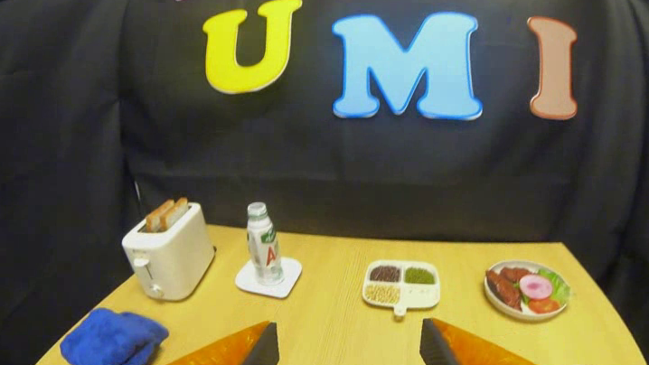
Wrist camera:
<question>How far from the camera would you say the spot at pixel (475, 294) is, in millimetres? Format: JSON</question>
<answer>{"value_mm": 410}</answer>
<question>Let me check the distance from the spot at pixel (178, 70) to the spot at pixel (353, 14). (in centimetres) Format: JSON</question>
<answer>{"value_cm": 40.7}</answer>
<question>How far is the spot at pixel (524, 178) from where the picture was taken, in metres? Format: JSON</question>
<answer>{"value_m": 0.487}</answer>
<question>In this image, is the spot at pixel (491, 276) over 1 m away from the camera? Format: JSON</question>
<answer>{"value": false}</answer>
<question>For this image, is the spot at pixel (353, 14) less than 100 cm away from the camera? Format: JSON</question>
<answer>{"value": true}</answer>
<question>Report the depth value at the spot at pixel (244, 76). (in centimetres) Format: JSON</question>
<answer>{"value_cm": 54.0}</answer>
